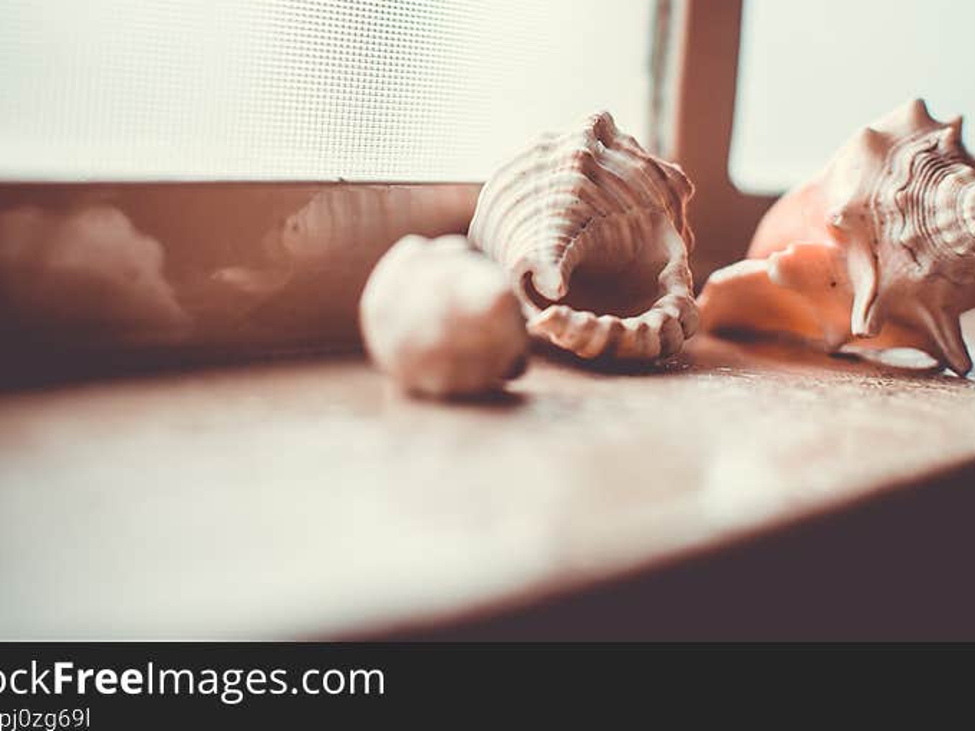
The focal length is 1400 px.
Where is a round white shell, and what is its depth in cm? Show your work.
Location: (595, 241)
Edge pixels: (534, 144), (661, 356)
Size in pixels = sqrt((661 - 534)**2 + (356 - 144)**2) = 247 px
Real size ~ 5.7 cm
Depth = focal length * real size / size in pixels = 1400 * 5.7 / 247 = 32.3 cm
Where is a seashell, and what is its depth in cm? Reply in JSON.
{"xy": [883, 246], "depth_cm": 32.9}
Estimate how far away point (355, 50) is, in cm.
33.3
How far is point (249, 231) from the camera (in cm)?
31.4
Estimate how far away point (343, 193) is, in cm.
32.8
